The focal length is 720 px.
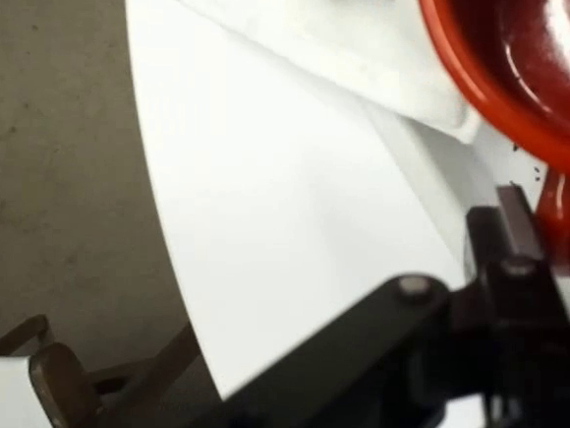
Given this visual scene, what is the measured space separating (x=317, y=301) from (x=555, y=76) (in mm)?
184

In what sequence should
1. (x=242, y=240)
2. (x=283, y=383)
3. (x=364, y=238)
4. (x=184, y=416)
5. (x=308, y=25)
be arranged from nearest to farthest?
(x=283, y=383), (x=308, y=25), (x=364, y=238), (x=242, y=240), (x=184, y=416)

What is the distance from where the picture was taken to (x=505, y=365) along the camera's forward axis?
96mm

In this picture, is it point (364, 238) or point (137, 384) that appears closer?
point (364, 238)

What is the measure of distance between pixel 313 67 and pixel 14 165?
4.243 ft

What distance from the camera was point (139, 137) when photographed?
129.0 cm

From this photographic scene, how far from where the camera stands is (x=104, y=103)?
1314 mm

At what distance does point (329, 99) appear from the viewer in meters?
0.299

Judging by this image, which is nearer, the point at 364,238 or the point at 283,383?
the point at 283,383

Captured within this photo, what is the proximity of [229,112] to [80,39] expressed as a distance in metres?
1.068

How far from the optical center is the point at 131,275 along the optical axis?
136.4 cm

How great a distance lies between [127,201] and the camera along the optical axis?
1.335 metres

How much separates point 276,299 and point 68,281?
1177 millimetres

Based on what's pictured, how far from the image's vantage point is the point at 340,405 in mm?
96

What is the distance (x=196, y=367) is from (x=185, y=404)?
0.080 meters

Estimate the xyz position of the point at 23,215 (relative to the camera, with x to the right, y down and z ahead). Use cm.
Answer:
(-48.0, 0.0, 146.5)

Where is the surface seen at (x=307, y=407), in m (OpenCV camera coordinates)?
(0.003, 0.025, 0.095)

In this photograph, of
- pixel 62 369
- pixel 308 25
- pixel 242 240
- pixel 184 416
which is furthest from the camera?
pixel 184 416

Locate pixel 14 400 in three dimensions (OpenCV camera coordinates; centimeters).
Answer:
(-29.4, 20.5, 88.9)

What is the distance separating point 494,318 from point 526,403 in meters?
0.025

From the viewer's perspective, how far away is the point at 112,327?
140.6cm

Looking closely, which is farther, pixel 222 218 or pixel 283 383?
pixel 222 218

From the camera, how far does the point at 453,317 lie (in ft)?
0.387
